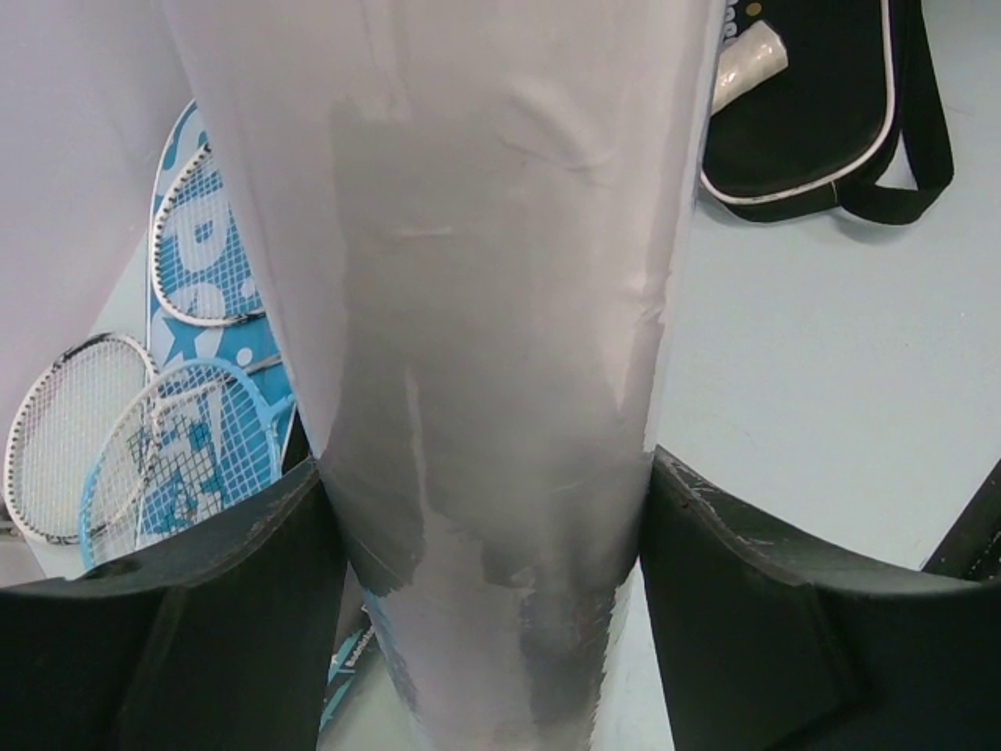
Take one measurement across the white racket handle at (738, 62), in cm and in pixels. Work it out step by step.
Real size ≈ 2.6 cm
Edge pixels: (728, 47), (754, 87)
Apparent size = √((754 - 728)² + (87 - 47)²) = 48 px
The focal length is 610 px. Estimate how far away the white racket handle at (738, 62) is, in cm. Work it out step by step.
Depth = focal length · real size / apparent size = 610 · 2.6 / 48 = 33.0 cm
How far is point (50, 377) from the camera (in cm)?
63.4
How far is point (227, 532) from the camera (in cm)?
8.9
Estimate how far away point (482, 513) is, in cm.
10.0
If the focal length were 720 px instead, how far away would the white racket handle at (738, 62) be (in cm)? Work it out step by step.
Depth = focal length · real size / apparent size = 720 · 2.6 / 48 = 39.0 cm
